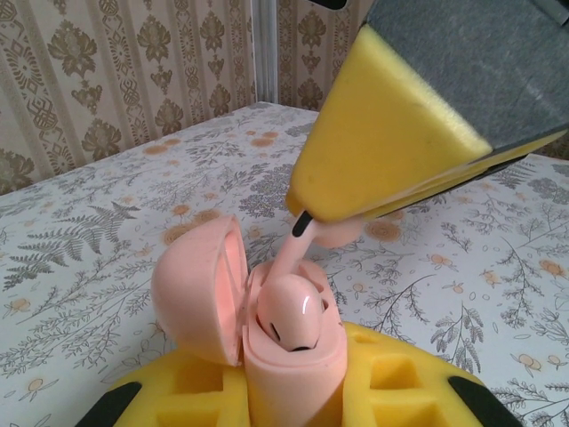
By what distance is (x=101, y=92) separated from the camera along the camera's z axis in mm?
540

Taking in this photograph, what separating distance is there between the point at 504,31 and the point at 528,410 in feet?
0.811

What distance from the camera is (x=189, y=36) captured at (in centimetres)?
64.8

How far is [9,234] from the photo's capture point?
0.383m

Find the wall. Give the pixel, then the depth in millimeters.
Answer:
(116, 80), 554 millimeters

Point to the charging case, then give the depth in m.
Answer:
[293, 379], 0.058 m

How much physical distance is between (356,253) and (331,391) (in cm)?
29.8

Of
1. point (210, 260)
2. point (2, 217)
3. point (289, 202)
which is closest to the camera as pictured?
point (210, 260)

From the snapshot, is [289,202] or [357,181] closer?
[357,181]

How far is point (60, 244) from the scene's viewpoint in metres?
0.367

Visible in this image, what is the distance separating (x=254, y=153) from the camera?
571 mm

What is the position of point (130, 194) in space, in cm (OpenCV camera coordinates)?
(-20.9, -2.6, 45.9)

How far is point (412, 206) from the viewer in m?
0.427

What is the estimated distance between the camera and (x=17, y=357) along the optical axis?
9.97 inches

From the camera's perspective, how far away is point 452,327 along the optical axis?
274 mm

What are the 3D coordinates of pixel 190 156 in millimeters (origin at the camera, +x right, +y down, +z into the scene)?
(-157, -94, 562)

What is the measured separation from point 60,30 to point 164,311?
22.40 inches

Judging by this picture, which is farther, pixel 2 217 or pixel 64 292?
pixel 2 217

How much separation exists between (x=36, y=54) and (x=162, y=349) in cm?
43.9
